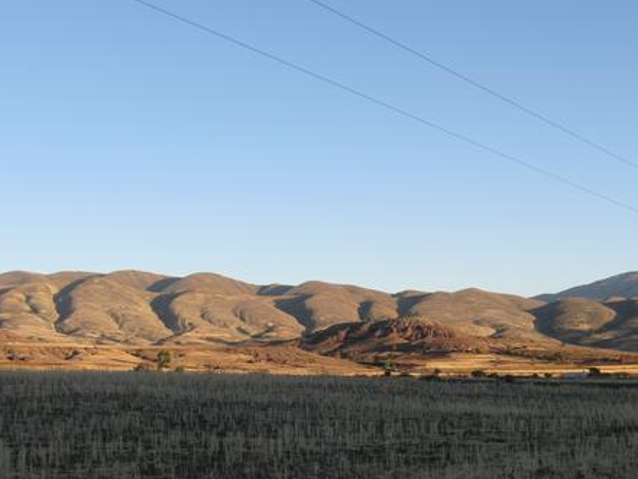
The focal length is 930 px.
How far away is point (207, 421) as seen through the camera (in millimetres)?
28005

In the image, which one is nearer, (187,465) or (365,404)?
(187,465)

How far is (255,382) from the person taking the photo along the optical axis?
45407 mm

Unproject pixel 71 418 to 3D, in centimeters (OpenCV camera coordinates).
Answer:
(-712, 517, 2670)

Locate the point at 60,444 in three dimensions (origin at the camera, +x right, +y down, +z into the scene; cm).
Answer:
(-605, 481, 2165)

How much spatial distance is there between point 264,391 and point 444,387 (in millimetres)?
12512

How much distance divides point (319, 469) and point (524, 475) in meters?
4.28

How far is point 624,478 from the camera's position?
17666 mm

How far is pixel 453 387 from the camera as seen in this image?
157ft

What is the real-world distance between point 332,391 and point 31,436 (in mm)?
20224

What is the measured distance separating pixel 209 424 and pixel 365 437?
527 centimetres

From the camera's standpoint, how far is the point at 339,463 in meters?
20.1

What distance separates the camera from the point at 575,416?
3206 cm

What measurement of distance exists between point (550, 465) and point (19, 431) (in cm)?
1332

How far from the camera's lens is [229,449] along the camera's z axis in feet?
71.6

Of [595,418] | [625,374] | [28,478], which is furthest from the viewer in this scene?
[625,374]

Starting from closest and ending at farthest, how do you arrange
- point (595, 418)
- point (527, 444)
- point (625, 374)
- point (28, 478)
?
point (28, 478)
point (527, 444)
point (595, 418)
point (625, 374)

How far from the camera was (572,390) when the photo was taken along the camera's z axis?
46644 mm

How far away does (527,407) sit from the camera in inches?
1400

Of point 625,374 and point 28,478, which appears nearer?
point 28,478

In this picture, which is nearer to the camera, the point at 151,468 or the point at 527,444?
the point at 151,468

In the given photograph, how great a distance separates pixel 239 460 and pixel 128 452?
2.82 meters

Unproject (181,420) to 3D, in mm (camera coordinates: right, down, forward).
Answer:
(-4158, 5478, 27978)
